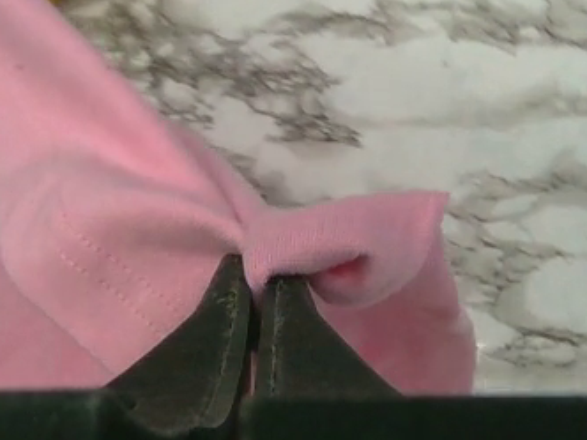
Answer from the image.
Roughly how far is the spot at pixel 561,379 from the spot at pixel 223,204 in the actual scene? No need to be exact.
30 centimetres or so.
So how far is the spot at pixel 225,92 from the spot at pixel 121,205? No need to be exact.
roughly 39 centimetres
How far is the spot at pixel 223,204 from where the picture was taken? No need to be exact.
16 centimetres or so.
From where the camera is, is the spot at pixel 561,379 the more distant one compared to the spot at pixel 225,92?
no
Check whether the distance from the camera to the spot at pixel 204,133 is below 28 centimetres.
no
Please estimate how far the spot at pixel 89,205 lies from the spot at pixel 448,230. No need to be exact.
Somewhere around 31 centimetres.
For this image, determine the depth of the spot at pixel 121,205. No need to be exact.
That's 16 centimetres.
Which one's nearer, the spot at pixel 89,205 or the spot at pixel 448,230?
Closer: the spot at pixel 89,205
